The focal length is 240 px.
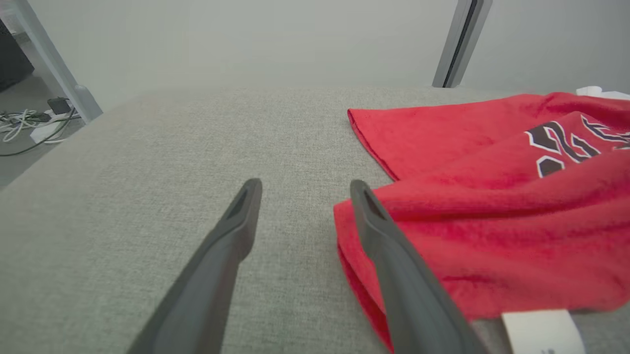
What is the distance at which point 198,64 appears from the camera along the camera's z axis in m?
0.62

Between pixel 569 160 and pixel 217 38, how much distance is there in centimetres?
65.2

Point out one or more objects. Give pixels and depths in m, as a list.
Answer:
- red cloth [492, 221]: 0.135 m

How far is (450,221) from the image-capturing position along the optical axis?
0.456 ft

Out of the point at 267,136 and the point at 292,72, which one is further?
the point at 292,72

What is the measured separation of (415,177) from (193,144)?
199mm

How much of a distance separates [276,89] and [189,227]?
0.23 metres

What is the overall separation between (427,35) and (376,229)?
58.7 cm

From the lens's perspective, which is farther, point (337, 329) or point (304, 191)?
point (304, 191)

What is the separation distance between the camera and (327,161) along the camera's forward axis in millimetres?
202

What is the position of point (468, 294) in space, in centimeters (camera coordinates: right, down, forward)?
(7.2, 5.9, 11.0)

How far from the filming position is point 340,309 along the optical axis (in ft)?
0.39

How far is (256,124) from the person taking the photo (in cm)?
25.4

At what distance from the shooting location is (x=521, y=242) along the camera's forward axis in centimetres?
12.8

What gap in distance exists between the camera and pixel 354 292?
124 mm

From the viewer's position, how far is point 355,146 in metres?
0.22

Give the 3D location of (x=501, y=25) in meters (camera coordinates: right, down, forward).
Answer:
(0.401, -0.308, 0.497)

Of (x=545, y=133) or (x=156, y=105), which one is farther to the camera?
(x=156, y=105)
